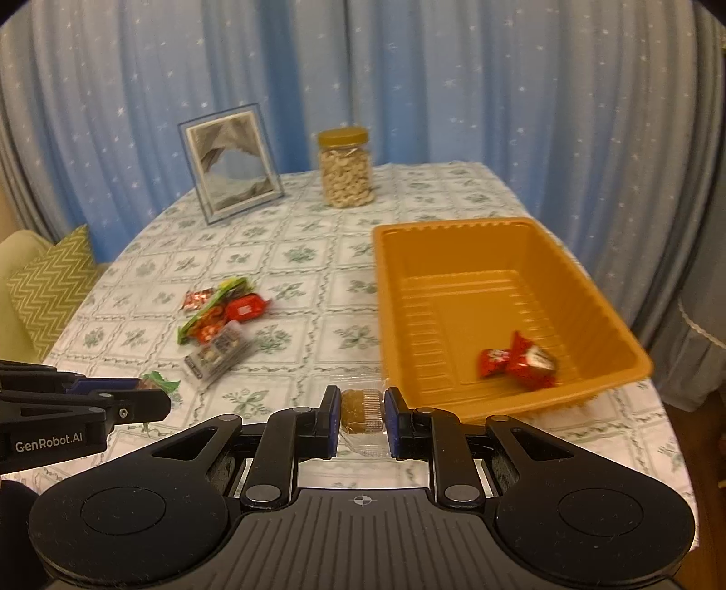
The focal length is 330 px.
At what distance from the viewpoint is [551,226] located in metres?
0.92

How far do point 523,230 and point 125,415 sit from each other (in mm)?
434

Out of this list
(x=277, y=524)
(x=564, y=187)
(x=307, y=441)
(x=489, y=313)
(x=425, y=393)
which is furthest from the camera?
(x=564, y=187)

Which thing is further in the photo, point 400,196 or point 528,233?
point 400,196

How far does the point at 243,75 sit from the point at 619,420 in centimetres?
100.7

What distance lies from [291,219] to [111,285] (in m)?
0.36

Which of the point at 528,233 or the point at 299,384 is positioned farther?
the point at 528,233

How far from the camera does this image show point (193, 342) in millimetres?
363

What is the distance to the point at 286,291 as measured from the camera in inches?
16.66

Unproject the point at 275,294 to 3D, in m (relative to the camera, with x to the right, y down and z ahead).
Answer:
(-0.109, -0.024, 0.419)

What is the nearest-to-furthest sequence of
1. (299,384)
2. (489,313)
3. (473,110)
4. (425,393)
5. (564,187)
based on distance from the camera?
1. (425,393)
2. (299,384)
3. (489,313)
4. (473,110)
5. (564,187)

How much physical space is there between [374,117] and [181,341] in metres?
0.70

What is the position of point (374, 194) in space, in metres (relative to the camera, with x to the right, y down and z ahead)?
(0.025, -0.233, 0.632)

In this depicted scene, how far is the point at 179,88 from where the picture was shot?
68.7 centimetres

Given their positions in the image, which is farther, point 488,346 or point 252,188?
point 252,188

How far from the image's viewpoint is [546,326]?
327 mm

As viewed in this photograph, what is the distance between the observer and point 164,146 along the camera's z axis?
802 mm

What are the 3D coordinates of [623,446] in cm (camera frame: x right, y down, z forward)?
(22.0, 11.2, 20.6)

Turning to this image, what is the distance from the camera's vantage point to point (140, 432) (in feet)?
0.88

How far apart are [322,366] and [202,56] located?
2.893ft

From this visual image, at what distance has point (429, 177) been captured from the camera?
2.276 ft

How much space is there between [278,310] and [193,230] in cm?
36.3

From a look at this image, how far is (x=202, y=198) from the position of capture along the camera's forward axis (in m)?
0.57
